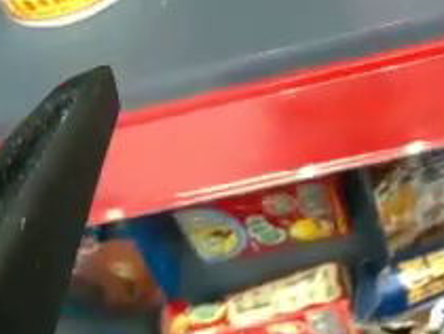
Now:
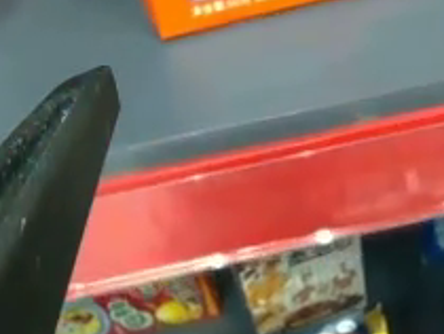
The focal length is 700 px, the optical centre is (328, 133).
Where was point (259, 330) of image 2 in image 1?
[388, 247]
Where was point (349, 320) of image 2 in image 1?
out of view
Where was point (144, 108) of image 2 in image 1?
[333, 6]
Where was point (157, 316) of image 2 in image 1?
[290, 232]
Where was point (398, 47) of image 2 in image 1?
out of view
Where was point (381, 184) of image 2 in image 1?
out of view
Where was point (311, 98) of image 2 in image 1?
out of view
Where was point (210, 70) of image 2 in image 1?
out of view
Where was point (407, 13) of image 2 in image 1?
out of view
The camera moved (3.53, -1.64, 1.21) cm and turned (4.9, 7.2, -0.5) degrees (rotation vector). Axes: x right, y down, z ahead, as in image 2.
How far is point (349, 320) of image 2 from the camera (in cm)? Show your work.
In image 1: out of view, so can't triangulate
Estimated depth ≈ 47.3 cm
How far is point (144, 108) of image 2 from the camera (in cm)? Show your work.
In image 1: (333, 6)
Lens distortion: small
With the camera's turn undone = (333, 6) rotated by (-4.9, -7.2, 0.5) degrees = (246, 66)
Parallax in x = 246 − 144 = 102 px
Pixels from centre = 246 − 328 = -82 px
Depth = (focal length × move right − pixels from centre × move ahead) / parallax = (700 × 3.53 − (-82) × 1.21) / 102 = (2471 − (-99.22)) / 102 = 2570.22 / 102 = 25.2 cm
